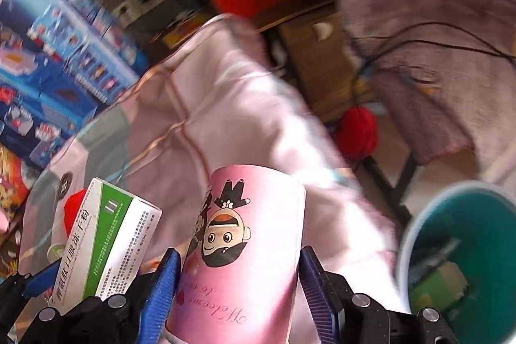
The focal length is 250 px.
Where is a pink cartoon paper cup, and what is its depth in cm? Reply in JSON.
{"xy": [243, 253], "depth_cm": 9.6}
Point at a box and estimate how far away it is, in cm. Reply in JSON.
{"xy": [108, 236], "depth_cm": 15.5}
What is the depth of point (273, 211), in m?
0.105
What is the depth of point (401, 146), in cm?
70.3
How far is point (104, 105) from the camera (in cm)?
49.0
